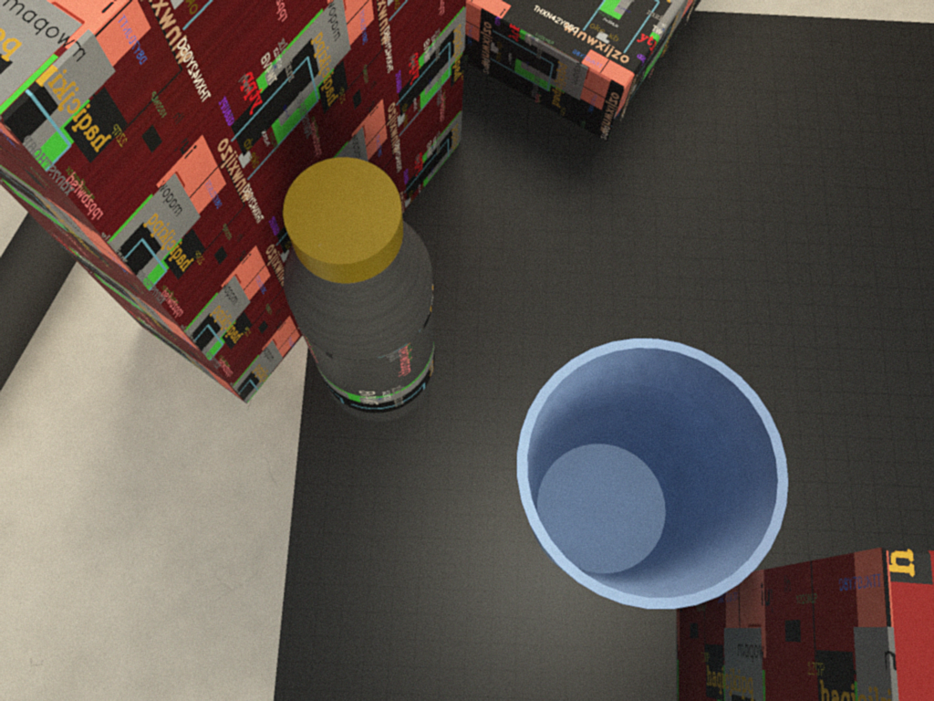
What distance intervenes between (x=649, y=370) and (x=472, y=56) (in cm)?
18.8

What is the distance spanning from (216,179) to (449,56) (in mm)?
124

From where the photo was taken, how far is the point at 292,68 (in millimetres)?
235

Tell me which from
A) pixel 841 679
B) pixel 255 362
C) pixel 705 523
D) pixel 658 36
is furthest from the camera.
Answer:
pixel 658 36

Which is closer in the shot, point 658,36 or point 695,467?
point 695,467

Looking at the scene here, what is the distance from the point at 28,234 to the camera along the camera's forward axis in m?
0.352

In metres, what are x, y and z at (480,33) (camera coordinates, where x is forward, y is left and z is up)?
(0.384, -0.006, 0.136)

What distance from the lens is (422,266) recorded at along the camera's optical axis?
0.263 metres

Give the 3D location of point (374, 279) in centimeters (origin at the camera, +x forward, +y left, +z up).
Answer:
(24.2, 2.5, 1.9)

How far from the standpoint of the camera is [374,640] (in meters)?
0.335

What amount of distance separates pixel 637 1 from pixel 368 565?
25.4 cm

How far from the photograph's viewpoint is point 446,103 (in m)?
0.352

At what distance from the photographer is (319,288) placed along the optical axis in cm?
24.5

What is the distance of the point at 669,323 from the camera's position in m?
0.375

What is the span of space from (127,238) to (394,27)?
0.358 feet

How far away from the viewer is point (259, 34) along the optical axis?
0.213 meters

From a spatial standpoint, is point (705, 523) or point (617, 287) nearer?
point (705, 523)

